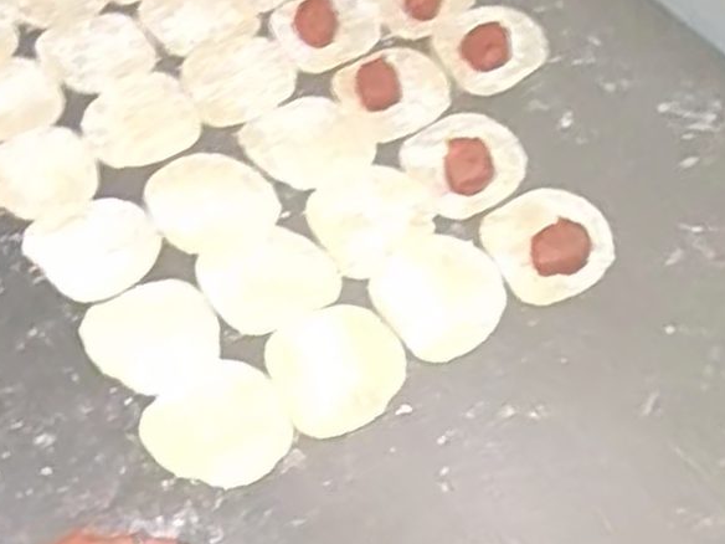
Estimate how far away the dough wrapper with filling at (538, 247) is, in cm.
62.1
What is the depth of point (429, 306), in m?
0.608
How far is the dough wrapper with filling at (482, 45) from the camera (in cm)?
71.8
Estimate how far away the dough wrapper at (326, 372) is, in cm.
57.7
